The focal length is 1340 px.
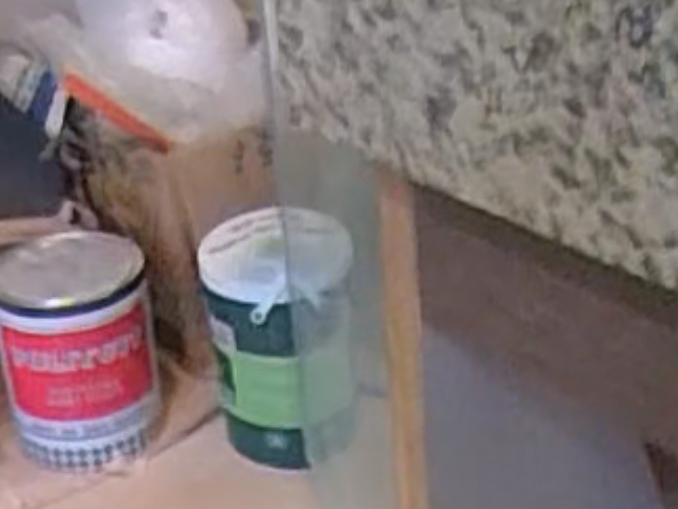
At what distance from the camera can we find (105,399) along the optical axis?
4.393 ft

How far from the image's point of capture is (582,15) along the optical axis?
326 mm

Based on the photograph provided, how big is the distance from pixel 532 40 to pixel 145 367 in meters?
1.062

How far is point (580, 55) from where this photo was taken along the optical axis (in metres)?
0.331

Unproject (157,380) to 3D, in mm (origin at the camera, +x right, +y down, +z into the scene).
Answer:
(-192, 133, 1400)

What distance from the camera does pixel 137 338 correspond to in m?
1.340

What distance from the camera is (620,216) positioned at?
34.1 cm

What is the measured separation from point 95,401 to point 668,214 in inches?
42.13

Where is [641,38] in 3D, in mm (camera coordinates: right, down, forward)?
(70, -49, 316)

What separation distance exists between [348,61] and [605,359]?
0.396ft

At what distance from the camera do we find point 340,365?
128.2 cm

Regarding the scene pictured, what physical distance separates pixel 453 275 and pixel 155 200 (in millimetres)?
1013

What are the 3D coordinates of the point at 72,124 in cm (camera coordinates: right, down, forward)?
(-27.9, -13.4, 139.3)

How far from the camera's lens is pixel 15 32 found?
4.932 feet

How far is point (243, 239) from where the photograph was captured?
1.304 metres

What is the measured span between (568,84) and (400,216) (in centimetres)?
12.3

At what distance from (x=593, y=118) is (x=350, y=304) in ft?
3.019

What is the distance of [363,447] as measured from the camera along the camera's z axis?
1335 millimetres
